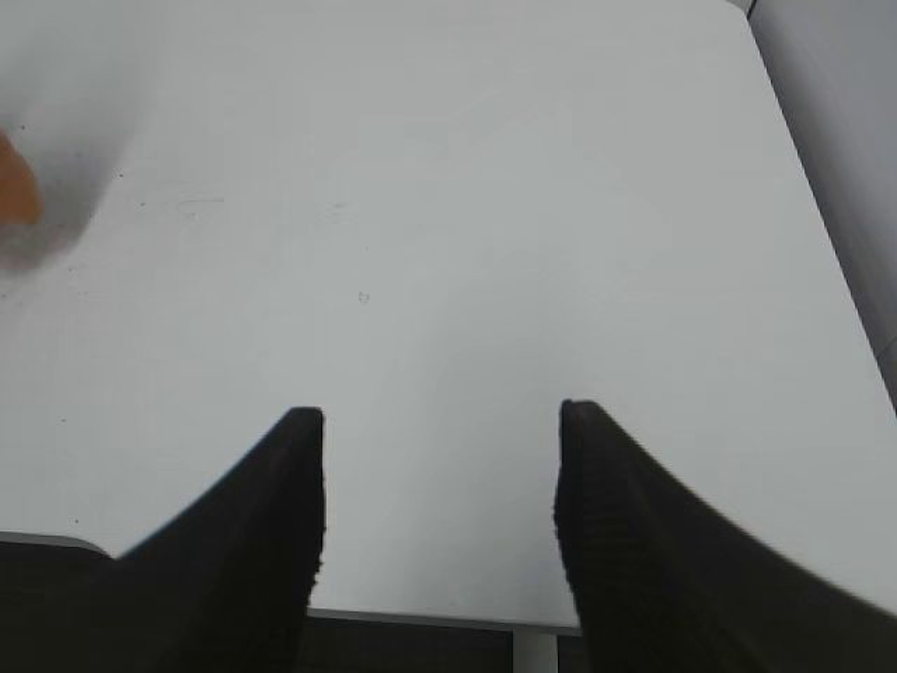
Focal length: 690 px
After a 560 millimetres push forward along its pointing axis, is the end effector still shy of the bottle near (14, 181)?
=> No
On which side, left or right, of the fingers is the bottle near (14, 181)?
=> Left
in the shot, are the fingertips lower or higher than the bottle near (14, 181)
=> Lower
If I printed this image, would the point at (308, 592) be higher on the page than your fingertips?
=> No
